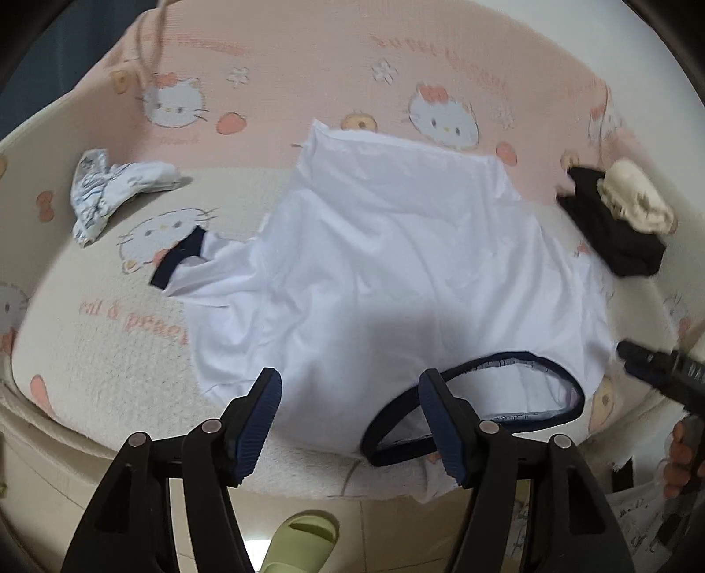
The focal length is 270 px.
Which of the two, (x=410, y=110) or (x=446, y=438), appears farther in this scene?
(x=410, y=110)

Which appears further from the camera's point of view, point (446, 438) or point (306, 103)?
point (306, 103)

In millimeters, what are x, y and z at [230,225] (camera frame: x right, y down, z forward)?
(-128, -80, 266)

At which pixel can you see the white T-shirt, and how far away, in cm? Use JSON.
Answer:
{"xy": [388, 264], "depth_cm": 22.3}

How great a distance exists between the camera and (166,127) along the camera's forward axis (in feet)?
1.32

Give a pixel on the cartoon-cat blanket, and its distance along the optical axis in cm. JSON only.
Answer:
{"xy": [309, 66], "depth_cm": 38.4}

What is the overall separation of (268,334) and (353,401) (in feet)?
0.24

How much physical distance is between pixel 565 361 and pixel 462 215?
20.8 centimetres

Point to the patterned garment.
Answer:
[113, 187]

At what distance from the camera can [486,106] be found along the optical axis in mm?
441

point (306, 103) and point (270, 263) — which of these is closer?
point (270, 263)

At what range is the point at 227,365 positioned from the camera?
0.17m

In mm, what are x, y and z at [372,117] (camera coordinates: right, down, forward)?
(44, -344, 428)

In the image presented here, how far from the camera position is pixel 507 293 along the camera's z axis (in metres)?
0.23

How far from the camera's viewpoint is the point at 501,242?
27.7cm

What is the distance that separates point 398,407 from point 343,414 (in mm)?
33

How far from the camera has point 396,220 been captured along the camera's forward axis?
264mm

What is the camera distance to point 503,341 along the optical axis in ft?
0.63

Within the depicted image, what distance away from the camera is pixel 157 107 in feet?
1.23

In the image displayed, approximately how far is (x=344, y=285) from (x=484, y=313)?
120mm
